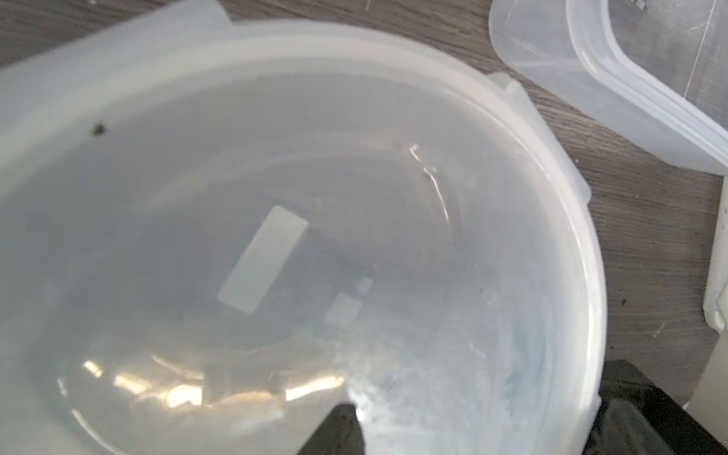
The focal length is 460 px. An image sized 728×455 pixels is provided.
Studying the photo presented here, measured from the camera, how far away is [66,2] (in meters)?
0.143

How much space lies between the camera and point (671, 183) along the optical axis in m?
0.244

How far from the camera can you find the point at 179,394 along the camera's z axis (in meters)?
0.182

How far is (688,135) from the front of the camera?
15.3cm

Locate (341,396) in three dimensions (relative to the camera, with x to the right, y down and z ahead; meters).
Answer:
(-0.006, 0.062, 0.196)

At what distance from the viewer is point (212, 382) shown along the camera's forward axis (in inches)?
7.25

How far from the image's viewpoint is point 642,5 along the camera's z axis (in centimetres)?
20.8

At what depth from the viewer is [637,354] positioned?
0.863 ft

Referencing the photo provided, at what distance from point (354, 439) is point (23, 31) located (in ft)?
0.438

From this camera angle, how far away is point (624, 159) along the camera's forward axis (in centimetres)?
22.7

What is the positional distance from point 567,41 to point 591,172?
0.110 metres

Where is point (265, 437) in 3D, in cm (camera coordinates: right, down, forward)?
(-3.3, 7.2, 19.4)

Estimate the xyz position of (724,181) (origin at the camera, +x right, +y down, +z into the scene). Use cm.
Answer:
(24.3, -2.7, 26.2)

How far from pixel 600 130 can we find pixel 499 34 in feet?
0.272

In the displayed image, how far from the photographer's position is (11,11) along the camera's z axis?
0.141m
